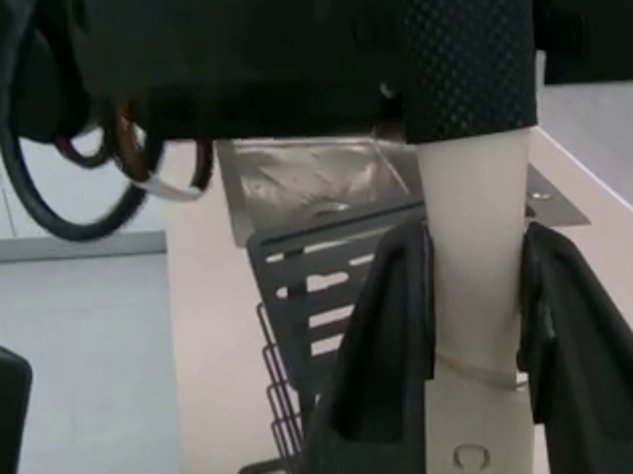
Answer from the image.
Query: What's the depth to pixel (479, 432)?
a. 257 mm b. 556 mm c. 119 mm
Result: c.
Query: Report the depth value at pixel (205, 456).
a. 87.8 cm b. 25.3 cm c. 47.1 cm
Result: c.
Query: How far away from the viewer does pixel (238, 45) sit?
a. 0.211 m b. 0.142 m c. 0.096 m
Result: b.
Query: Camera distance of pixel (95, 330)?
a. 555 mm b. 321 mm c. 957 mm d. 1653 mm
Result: d.
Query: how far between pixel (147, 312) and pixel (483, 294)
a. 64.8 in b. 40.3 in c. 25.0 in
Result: a.
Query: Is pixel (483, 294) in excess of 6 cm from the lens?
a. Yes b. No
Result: a.
